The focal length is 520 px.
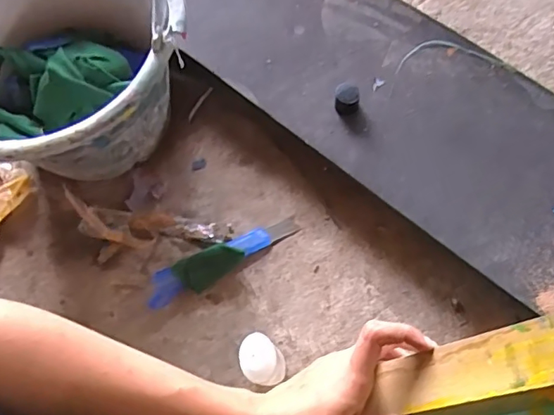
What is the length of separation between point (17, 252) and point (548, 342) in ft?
1.675

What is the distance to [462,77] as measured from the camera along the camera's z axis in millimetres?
542

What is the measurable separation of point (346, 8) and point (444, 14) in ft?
0.479

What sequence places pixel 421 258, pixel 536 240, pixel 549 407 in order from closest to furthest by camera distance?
1. pixel 549 407
2. pixel 536 240
3. pixel 421 258

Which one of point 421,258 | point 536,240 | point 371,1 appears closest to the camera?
point 536,240

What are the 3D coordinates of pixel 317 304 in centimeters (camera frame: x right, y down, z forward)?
(4.1, 9.7, 51.9)

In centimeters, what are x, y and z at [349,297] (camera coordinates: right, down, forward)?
(7.2, 8.9, 51.7)

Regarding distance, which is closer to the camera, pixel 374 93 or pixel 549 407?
pixel 549 407

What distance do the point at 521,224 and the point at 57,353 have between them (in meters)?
0.401

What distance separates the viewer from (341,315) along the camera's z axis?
0.511m

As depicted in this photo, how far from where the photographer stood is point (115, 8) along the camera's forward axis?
571 mm

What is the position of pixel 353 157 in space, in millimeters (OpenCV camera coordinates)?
(77, -50, 520)

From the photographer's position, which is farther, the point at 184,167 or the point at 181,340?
the point at 184,167

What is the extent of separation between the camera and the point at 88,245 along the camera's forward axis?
564 millimetres

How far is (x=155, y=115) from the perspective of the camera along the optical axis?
54.5 cm

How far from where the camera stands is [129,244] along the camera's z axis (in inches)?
21.61

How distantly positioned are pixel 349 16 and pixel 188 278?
333 millimetres

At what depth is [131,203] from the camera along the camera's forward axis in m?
0.574

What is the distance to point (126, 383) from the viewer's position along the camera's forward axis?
315 mm

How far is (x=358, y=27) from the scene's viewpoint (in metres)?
0.576

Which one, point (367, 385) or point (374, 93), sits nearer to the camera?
point (367, 385)

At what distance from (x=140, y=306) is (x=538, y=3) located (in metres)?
0.592

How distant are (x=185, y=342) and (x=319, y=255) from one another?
0.157 metres
